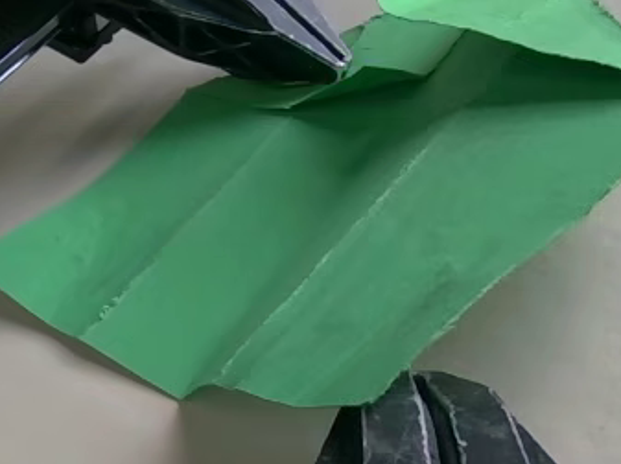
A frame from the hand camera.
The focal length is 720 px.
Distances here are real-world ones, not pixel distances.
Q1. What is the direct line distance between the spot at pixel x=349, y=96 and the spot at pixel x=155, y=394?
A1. 3.5 in

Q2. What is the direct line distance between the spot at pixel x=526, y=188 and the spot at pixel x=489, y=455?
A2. 2.2 in

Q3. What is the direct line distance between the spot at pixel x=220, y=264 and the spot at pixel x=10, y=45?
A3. 3.1 in

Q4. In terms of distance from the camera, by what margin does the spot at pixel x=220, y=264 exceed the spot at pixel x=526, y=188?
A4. 2.1 in

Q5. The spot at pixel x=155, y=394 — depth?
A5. 6.0 in

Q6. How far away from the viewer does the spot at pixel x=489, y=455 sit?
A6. 2.7 in

